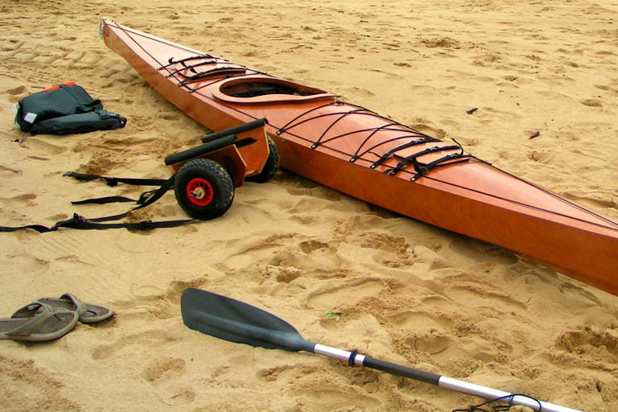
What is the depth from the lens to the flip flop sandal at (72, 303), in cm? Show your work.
Edges: (43, 298), (105, 321)
Physical size across the view: about 25.0 cm
Size in the image = sqrt((105 - 43)^2 + (321 - 298)^2) = 66 px
Focal length: about 650 px
Distance from the camera = focal length * physical size / size in the image = 650 * 25.0 / 66 = 246.2 cm
